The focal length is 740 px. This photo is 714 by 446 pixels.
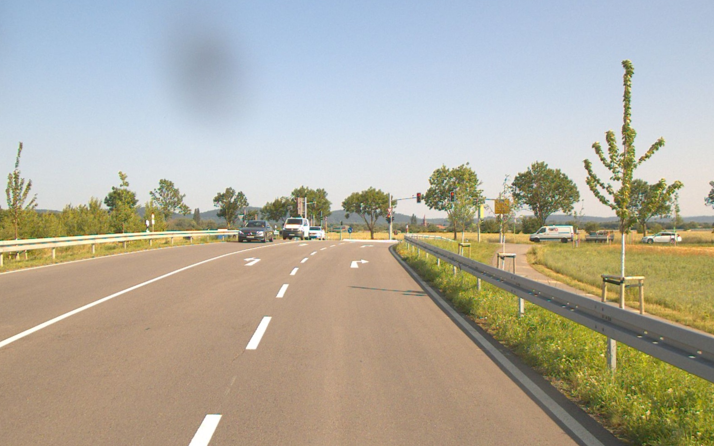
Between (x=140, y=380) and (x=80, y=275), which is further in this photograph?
(x=80, y=275)

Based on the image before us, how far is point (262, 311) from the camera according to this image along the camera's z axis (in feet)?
40.7

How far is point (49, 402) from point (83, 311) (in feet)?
20.2

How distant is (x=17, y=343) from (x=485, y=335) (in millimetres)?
6052

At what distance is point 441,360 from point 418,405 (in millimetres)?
2080

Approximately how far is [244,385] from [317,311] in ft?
19.2

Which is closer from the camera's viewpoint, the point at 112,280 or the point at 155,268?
the point at 112,280

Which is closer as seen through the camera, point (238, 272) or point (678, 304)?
point (238, 272)

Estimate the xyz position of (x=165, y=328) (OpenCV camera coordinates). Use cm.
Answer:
(-266, 141, 1030)

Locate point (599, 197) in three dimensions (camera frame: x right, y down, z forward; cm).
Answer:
(489, -49, 1513)

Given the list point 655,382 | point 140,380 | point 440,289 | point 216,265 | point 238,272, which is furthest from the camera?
point 216,265

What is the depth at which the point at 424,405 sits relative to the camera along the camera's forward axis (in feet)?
20.9

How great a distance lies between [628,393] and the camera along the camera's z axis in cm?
632

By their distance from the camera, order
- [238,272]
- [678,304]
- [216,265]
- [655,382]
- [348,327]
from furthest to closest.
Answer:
1. [678,304]
2. [216,265]
3. [238,272]
4. [348,327]
5. [655,382]

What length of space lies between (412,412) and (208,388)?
6.27 ft

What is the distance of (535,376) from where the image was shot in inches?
302

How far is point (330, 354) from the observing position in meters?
8.63

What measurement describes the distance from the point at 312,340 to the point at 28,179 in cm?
2617

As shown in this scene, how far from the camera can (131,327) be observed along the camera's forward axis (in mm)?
10430

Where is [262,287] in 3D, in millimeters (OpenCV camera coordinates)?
(-2135, 1391, 16768)

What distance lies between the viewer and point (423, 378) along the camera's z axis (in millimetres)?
7413

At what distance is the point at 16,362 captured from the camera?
302 inches

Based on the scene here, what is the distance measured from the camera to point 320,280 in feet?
62.3
